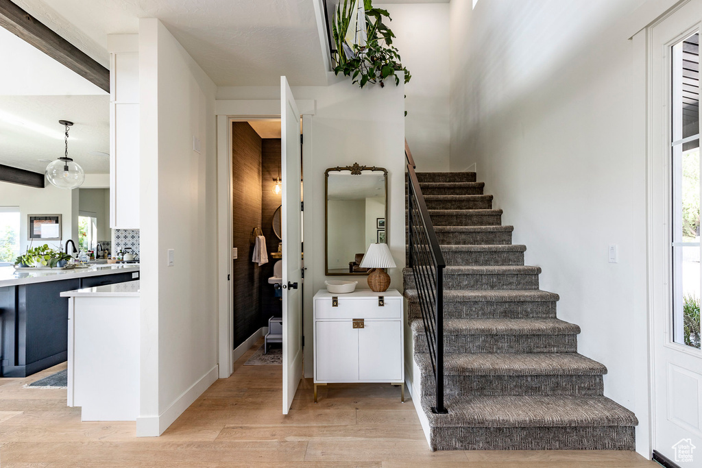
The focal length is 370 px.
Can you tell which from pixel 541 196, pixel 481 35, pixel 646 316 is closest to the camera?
pixel 646 316

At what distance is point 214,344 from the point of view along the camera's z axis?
3.17 meters

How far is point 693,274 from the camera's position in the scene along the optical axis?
1.73 meters

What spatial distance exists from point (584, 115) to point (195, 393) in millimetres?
3294

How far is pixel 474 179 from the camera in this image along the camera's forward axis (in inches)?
176

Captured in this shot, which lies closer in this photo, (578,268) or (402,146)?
(578,268)

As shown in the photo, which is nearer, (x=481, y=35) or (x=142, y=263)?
(x=142, y=263)

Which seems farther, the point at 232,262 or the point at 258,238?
the point at 258,238

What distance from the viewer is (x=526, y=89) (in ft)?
10.5

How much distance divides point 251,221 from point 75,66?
7.07ft

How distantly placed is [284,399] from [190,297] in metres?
1.01

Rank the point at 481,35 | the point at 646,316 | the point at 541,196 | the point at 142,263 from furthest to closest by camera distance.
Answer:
1. the point at 481,35
2. the point at 541,196
3. the point at 142,263
4. the point at 646,316

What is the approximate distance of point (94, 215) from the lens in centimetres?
772

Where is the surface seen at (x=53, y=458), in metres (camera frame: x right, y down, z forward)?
(-1.59, 1.20, 1.99)

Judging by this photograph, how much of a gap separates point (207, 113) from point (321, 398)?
2425 millimetres

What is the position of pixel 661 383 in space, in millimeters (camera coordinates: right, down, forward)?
(1550, 747, 1866)

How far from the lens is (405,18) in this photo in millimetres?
5582

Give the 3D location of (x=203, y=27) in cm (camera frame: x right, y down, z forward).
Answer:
(-93, -130, 235)

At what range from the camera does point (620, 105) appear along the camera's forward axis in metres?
2.09

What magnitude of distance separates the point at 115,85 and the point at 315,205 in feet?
5.41

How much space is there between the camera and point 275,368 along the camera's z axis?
11.2 ft

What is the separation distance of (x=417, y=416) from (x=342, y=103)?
8.33ft

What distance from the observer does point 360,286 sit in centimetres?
329
